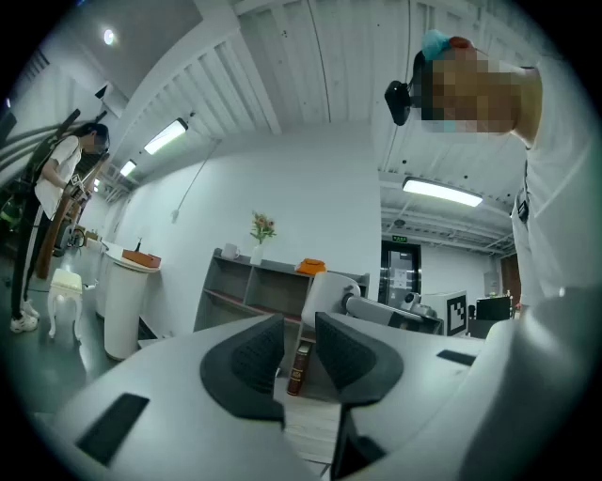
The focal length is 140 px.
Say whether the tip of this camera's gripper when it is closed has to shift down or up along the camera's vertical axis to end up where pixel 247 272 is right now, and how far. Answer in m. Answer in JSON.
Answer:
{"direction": "down", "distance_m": 0.141}

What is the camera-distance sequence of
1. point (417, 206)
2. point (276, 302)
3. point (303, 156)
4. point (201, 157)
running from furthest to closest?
1. point (417, 206)
2. point (201, 157)
3. point (303, 156)
4. point (276, 302)

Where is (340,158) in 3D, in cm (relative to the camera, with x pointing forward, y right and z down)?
(105.0, 31.9, -69.1)

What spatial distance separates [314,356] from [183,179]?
2.541 metres

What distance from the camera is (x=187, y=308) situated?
85.8cm

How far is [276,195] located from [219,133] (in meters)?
1.795

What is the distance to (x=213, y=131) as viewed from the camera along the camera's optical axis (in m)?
1.630

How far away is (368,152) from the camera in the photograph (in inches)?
39.99

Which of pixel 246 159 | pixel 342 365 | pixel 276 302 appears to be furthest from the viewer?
pixel 246 159

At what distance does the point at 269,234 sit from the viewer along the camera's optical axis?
2.691 feet

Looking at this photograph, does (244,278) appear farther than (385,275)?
No

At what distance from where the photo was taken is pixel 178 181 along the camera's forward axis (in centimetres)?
167.4

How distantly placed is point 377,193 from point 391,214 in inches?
75.79

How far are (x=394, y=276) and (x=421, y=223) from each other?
4.437 feet

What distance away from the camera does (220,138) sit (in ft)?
5.769

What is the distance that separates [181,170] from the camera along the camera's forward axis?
5.965 feet

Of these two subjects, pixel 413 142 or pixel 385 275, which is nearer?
pixel 413 142

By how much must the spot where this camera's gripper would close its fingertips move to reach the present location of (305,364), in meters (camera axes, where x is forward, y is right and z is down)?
(0.395, 0.009, 0.481)

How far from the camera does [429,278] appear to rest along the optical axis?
8.468ft

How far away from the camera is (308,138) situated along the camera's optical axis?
1264mm

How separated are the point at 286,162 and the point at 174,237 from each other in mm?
1363

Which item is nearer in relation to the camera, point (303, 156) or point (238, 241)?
point (238, 241)

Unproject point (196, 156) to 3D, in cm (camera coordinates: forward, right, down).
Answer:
(186.2, -178.0, -145.1)

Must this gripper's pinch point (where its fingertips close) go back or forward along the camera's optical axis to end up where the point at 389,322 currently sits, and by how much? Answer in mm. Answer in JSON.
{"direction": "forward", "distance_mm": 30}

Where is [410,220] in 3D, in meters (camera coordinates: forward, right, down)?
(2.306, 2.087, -0.411)

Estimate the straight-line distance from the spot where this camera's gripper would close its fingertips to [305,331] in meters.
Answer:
0.602

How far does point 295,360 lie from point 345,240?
64.6cm
